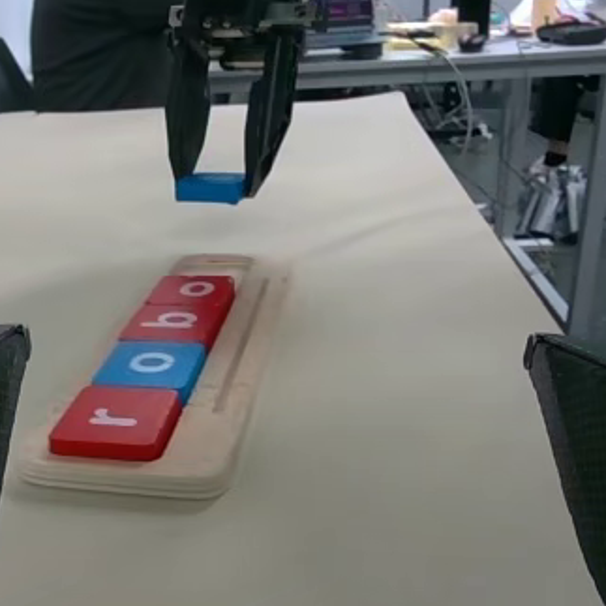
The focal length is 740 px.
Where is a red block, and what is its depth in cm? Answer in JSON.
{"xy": [111, 423], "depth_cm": 19.9}
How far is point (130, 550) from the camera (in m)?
0.172
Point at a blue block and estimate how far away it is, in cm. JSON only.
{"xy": [162, 366], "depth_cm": 22.4}
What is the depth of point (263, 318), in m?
0.270
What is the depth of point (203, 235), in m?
0.351
